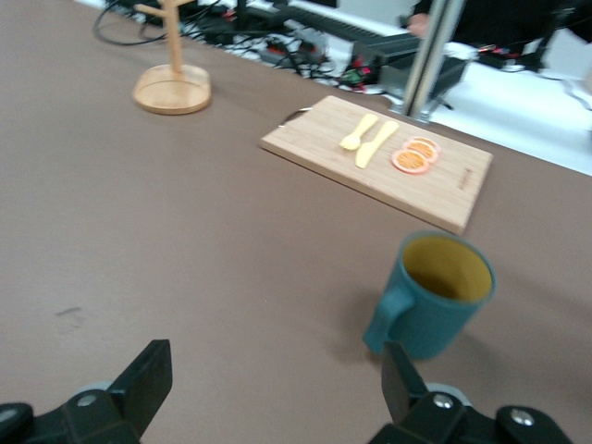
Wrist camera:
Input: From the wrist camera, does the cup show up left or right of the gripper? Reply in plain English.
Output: From the hand's current position, the cup is to the right.
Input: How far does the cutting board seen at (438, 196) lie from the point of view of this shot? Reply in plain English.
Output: The cutting board sits 0.516 m from the camera.
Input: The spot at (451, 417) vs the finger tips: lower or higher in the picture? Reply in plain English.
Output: The spot at (451, 417) is lower in the picture.
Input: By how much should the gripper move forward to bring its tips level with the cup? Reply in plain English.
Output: The approach depth from the fingertips to the cup is about 0.179 m.
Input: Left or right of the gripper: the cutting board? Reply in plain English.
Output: With respect to the fingers, the cutting board is located on the right.
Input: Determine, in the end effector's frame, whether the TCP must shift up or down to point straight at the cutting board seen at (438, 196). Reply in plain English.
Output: In the gripper's own frame, the vertical direction toward the cutting board seen at (438, 196) is up.
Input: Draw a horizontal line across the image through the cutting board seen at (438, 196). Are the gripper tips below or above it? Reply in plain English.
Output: The gripper tips appear below the cutting board seen at (438, 196) in the image.
